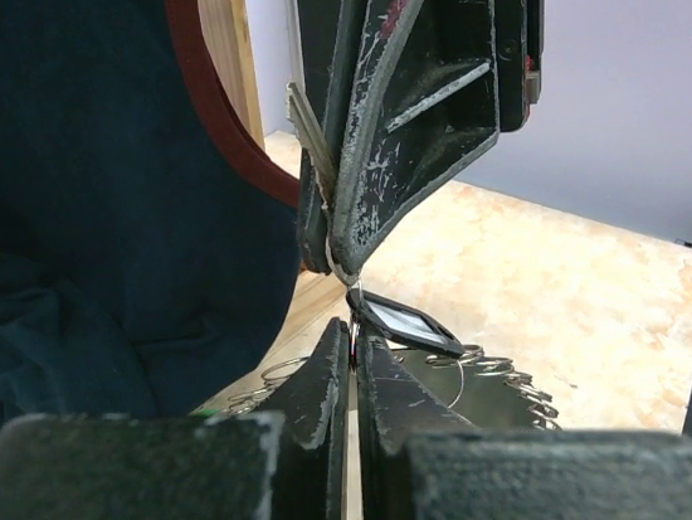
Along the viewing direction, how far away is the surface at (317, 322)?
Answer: 50.4 centimetres
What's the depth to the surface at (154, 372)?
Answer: 37.7 centimetres
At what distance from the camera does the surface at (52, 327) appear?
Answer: 36.0 centimetres
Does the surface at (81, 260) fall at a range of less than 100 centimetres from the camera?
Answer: yes
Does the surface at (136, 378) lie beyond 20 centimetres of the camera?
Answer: yes
